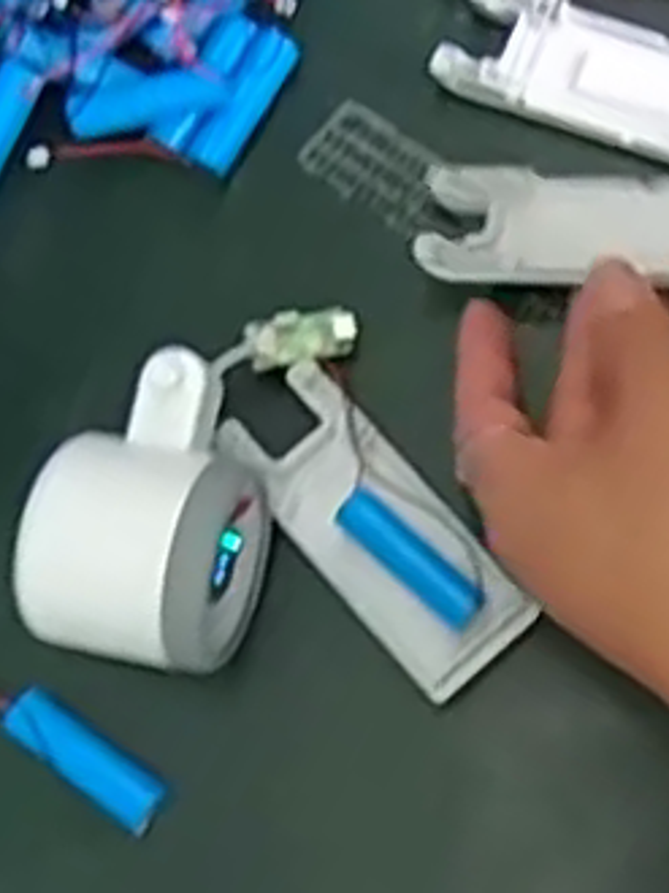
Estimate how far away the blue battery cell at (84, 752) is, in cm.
42.2
